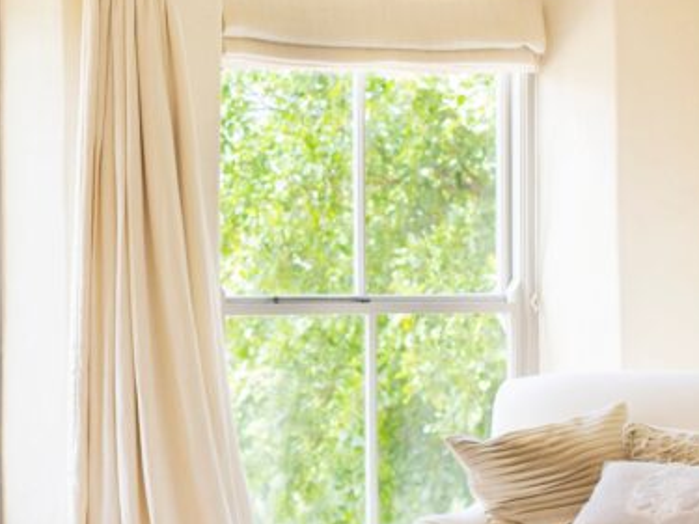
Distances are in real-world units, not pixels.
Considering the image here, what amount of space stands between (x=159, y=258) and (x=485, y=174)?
132 centimetres

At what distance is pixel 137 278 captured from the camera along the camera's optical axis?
4775mm

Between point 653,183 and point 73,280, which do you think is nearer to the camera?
point 73,280

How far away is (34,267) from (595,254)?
1625mm

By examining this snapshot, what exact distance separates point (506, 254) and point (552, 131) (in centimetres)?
37

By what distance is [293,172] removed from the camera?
5458 mm

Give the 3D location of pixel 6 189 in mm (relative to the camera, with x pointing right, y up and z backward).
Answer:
(-856, 183, -5037)

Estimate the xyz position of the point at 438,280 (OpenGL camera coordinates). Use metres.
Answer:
(0.25, -0.05, -5.69)

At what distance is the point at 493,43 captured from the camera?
569 cm

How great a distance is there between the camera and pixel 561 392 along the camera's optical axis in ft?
16.5

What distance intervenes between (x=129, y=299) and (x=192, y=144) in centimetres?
41

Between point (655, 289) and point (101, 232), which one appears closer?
point (101, 232)

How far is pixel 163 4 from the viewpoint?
488cm

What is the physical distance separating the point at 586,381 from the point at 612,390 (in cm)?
7

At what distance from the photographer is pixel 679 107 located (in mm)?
5775

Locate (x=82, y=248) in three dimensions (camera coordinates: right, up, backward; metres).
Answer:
(-0.63, 0.03, -4.77)

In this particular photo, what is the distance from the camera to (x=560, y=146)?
229 inches

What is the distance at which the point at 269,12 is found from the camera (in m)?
5.33

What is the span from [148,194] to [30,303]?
17.0 inches

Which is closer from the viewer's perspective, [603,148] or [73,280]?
[73,280]

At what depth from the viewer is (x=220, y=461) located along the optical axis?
16.0 feet
